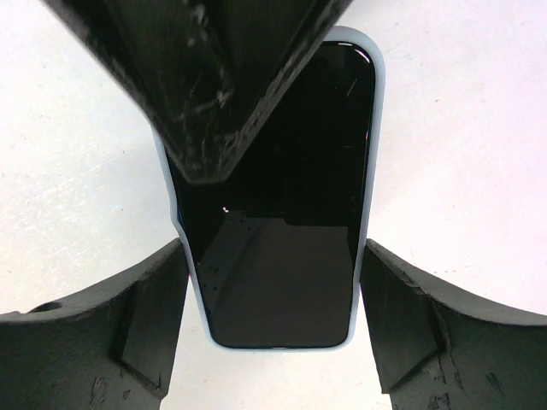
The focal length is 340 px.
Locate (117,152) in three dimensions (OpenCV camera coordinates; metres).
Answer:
(-0.103, -0.035, 0.214)

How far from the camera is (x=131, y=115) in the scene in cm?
21.3

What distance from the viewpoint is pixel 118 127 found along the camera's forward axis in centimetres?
21.2

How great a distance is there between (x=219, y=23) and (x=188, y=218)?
79 mm

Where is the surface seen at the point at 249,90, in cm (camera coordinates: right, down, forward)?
(-0.6, -2.7, 7.8)

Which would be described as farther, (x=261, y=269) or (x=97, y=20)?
(x=261, y=269)

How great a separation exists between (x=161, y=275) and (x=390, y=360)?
0.08 metres

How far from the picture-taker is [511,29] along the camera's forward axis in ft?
1.03

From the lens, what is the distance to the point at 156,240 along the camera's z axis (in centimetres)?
23.3

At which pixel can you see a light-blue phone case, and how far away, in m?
(278, 348), 0.174 m

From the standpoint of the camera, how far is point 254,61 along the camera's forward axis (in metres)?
0.07

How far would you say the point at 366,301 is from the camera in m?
0.14

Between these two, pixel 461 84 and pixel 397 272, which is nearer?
pixel 397 272

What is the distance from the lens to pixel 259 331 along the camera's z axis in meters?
0.17

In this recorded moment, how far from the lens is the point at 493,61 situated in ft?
1.02

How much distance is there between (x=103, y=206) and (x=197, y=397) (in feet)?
0.55

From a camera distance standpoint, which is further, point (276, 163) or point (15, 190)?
point (15, 190)

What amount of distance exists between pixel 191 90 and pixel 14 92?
0.17 metres
